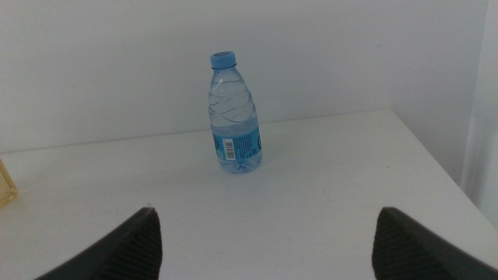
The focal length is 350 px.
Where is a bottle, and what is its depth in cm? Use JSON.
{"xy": [232, 108], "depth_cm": 45.1}
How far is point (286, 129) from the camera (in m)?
0.610
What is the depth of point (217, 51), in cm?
59.1
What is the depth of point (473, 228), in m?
0.336
